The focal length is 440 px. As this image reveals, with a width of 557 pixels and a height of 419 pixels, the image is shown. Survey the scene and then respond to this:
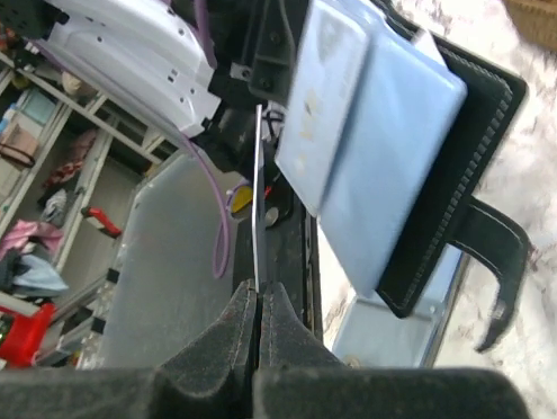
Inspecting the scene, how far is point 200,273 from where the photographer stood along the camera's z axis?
690 mm

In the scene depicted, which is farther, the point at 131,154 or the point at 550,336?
the point at 131,154

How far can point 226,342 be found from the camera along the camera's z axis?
91 mm

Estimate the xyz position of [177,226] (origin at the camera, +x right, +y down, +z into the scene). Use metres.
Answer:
(-0.194, 0.034, 0.849)

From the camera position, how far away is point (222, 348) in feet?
0.290

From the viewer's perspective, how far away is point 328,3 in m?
0.208

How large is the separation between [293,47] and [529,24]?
10.96 inches

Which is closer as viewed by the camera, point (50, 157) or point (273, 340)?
point (273, 340)

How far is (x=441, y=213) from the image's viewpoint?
0.156 metres

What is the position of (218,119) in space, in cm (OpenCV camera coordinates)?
(-7.4, -11.1, 56.0)

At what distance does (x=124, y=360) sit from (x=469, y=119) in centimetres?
72.3

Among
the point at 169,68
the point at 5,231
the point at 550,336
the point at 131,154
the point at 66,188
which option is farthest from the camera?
the point at 131,154

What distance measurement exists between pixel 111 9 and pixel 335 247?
0.352m

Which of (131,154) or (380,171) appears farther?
(131,154)

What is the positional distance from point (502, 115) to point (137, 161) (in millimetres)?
3180

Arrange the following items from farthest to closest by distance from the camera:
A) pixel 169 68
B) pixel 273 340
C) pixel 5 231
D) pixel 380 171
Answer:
pixel 5 231
pixel 169 68
pixel 380 171
pixel 273 340

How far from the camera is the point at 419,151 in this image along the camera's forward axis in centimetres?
15.4

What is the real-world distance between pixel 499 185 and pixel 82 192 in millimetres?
2537

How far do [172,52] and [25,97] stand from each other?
8.386ft

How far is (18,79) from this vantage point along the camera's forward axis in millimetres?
2536

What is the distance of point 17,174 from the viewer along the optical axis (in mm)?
2266

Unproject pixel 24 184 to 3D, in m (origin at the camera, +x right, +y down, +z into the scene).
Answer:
(-1.294, -0.128, 2.251)

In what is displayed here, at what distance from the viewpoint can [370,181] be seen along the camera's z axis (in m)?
0.182
